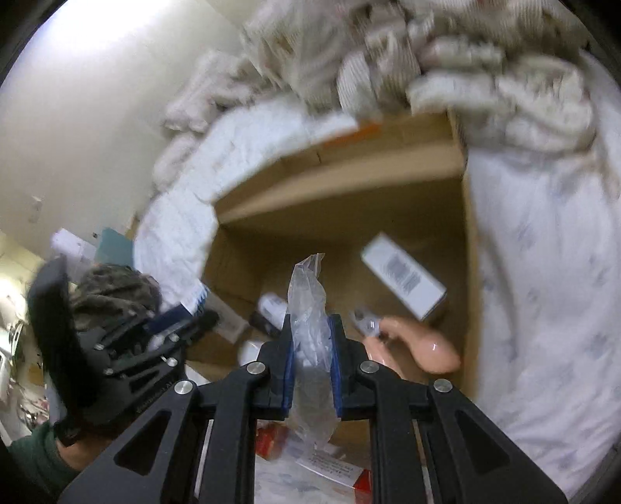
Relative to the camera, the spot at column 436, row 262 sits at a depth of 22 centimetres.
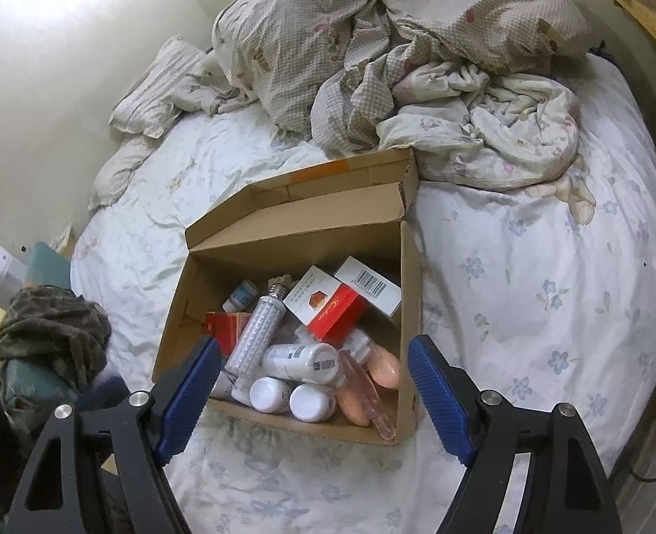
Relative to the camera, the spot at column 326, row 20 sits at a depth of 44 centimetres.
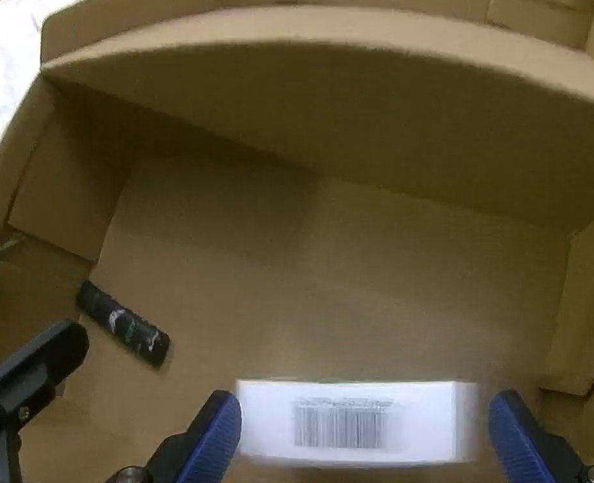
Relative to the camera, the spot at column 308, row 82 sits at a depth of 13 centimetres.
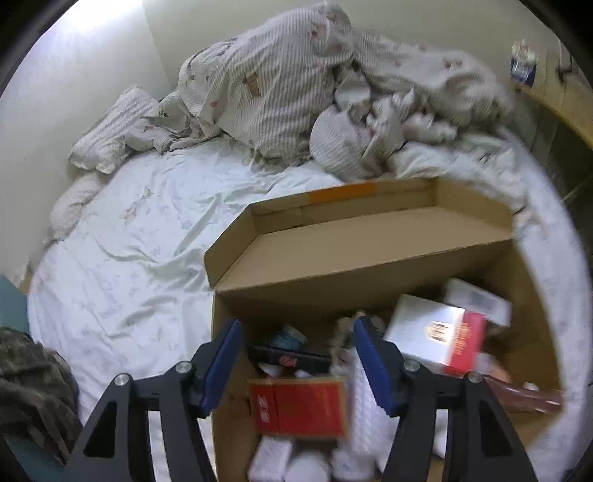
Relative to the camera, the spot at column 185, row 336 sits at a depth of 25 centimetres.
